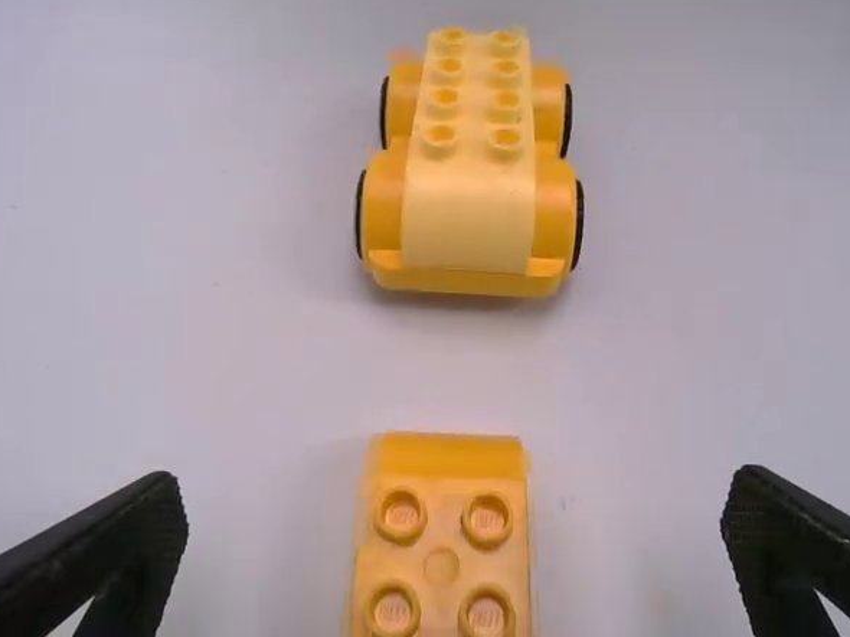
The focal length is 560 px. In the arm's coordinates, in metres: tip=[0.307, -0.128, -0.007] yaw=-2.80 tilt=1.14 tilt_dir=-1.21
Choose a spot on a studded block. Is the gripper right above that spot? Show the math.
Studded block: at (441, 558)
Where the gripper would land: (459, 518)
Gap right in the picture ≈ -0.004 m
Gap up in the picture ≈ -0.007 m
Picture right, in the arm's axes = (cos(yaw), sin(yaw)) = (cos(-2.80), sin(-2.80)) = (-0.942, -0.335)
Picture up, in the arm's axes = (-sin(yaw), cos(yaw)) = (0.335, -0.942)
Move = gap right * picture right + gap up * picture up = -0.004 * (-0.942, -0.335) + (-0.007) * (0.335, -0.942) = (0.001, 0.008) m
Goal = tip + move = (0.307, -0.128) + (0.001, 0.008) = (0.308, -0.120) m
Distance to move = sqrt(0.001^2 + 0.008^2) = 0.008 m
Lined up (within 0.02 m)? 0.008 < 0.02, so yes
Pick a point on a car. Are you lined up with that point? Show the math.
Car: at (470, 167)
Where the gripper would land: (459, 518)
Gap right in the picture ≈ 0.004 m
Gap up in the picture ≈ 0.078 m
Picture right, in the arm's axes = (cos(yaw), sin(yaw)) = (cos(-2.80), sin(-2.80)) = (-0.942, -0.335)
Picture up, in the arm's axes = (-sin(yaw), cos(yaw)) = (0.335, -0.942)
Move = gap right * picture right + gap up * picture up = 0.004 * (-0.942, -0.335) + 0.078 * (0.335, -0.942) = (0.022, -0.075) m
Goal = tip + move = (0.307, -0.128) + (0.022, -0.075) = (0.329, -0.203) m
Distance to move = sqrt(0.022^2 + (-0.075)^2) = 0.078 m
Lined up (within 0.02 m)? 0.078 >= 0.02, so no
